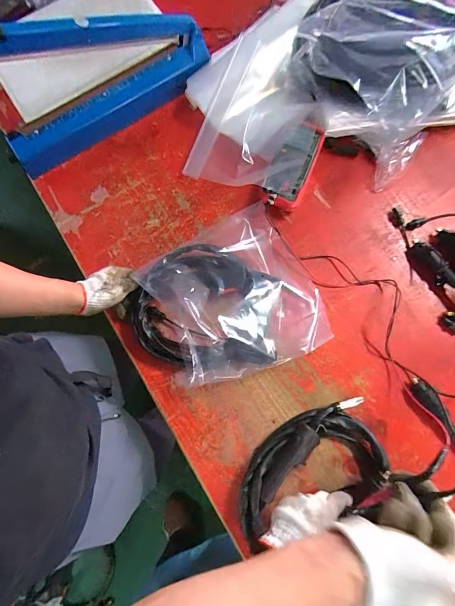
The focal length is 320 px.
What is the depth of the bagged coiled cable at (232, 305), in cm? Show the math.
Edge pixels: (162, 335), (296, 259)
True span: about 31.1 cm
Apparent span = sqrt((296 - 162)^2 + (335 - 259)^2) = 154 px
Depth = focal length * true span / apparent span = 320 * 31.1 / 154 = 64.6 cm
